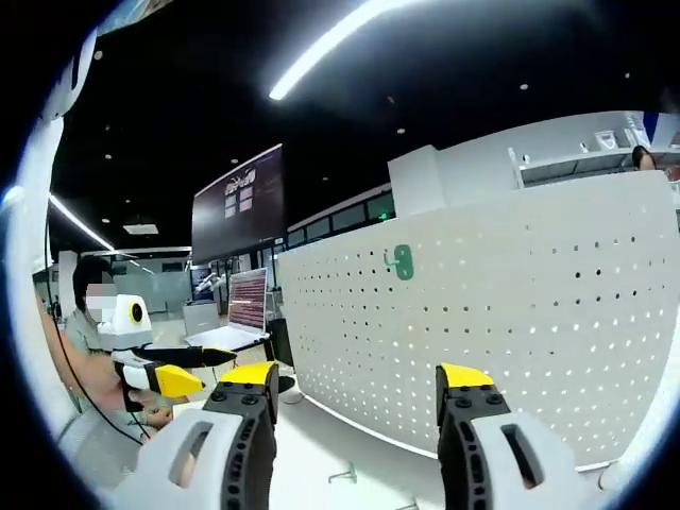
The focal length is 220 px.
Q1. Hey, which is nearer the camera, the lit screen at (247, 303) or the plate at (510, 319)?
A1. Looking at the lit screen at (247, 303) and the plate at (510, 319), what sits nearer the lens is the plate.

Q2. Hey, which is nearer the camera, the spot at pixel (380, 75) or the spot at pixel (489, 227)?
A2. Looking at the spot at pixel (380, 75) and the spot at pixel (489, 227), what sits nearer the lens is the spot at pixel (489, 227).

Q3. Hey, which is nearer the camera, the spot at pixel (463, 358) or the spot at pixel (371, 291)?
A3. Looking at the spot at pixel (463, 358) and the spot at pixel (371, 291), what sits nearer the lens is the spot at pixel (463, 358).

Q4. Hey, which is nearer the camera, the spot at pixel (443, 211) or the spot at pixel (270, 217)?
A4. Looking at the spot at pixel (443, 211) and the spot at pixel (270, 217), what sits nearer the lens is the spot at pixel (443, 211).

